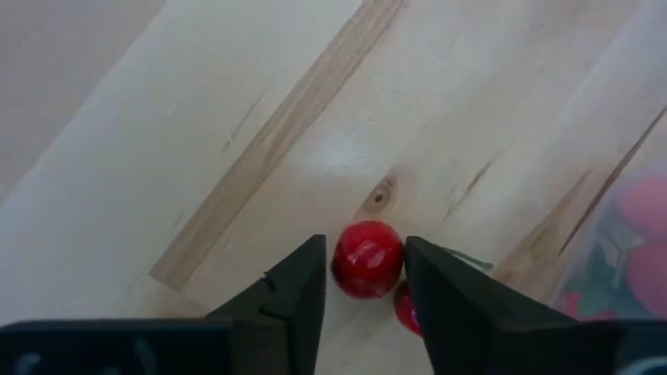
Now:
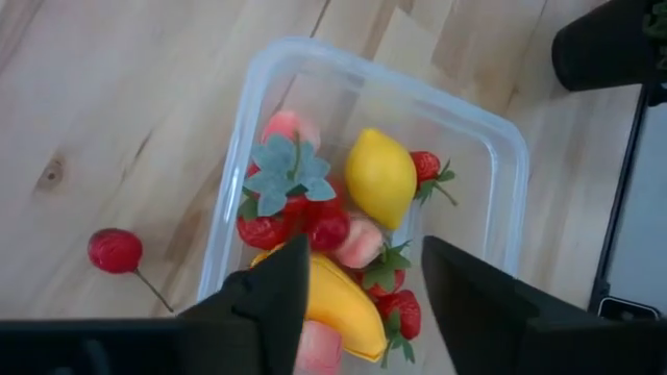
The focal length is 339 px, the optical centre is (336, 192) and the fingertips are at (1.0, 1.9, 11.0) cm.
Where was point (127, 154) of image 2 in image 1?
[459, 185]
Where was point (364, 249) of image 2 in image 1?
out of view
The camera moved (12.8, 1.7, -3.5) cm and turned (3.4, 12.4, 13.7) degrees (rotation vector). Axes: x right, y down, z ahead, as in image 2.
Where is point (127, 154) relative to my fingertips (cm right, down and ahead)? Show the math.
Same point in image 1: (459, 185)
Lens distortion: small
With the camera's turn undone = (459, 185) rotated by (-3.4, -12.4, -13.7) degrees = (379, 186)
Parallax in x = 379 - 127 = 252 px
Pixels from centre = 379 - 336 = 43 px
Depth = (focal length · move right - pixels from centre · move ahead) / parallax = (339 · 12.8 - 43 · (-3.5)) / 252 = (4339.2 - (-150.5)) / 252 = 4489.7 / 252 = 17.8 cm
Right of the camera = (x - centre x) · depth / focal length = (127 - 336) · 17.8 / 339 = -11.0 cm
Down from the camera = (y - centre y) · depth / focal length = (154 - 192) · 17.8 / 339 = -2.0 cm
From the fingertips = (right, down, depth) - fingertips = (-11.0, -2.0, 17.8) - (1.0, 1.9, 11.0) = (-12.0, -3.9, 6.8) cm
Between the fingers? no
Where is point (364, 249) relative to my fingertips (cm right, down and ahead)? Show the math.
Same point in image 1: out of view, so can't triangulate
Depth ≈ 19.5 cm
Right of the camera = (x - centre x) · depth / focal length = (364 - 336) · 19.5 / 339 = 1.6 cm
Down from the camera = (y - centre y) · depth / focal length = (249 - 192) · 19.5 / 339 = 3.3 cm
From the fingertips = (right, down, depth) - fingertips = (1.6, 3.3, 19.5) - (1.0, 1.9, 11.0) = (0.6, 1.4, 8.5) cm
Between the fingers? no
